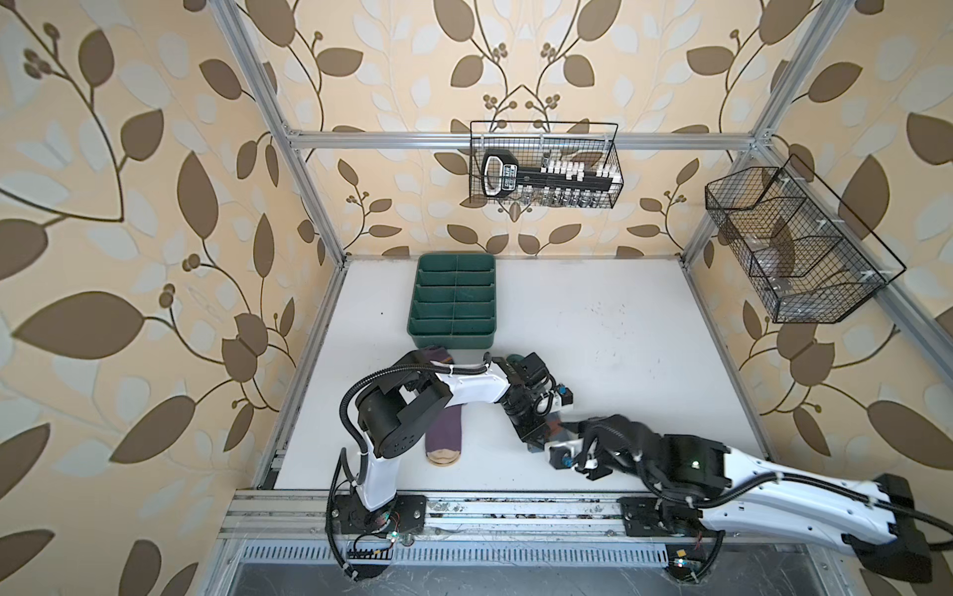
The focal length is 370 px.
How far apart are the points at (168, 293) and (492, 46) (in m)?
0.786
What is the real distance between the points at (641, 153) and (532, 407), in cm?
71.9
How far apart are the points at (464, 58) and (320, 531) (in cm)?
103.9
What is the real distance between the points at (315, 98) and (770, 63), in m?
1.040
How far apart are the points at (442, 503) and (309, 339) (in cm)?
62.1
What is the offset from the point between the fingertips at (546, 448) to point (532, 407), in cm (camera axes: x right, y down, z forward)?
-3.7, -10.7, -4.5
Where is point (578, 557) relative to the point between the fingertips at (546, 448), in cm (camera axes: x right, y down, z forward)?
4.6, 16.1, -12.0
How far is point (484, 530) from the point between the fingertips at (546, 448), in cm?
20.9
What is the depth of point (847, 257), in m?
0.668
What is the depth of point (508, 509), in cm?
76.4
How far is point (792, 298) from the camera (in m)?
0.637
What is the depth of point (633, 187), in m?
1.055
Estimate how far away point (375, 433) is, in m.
0.493
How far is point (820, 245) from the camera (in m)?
0.723
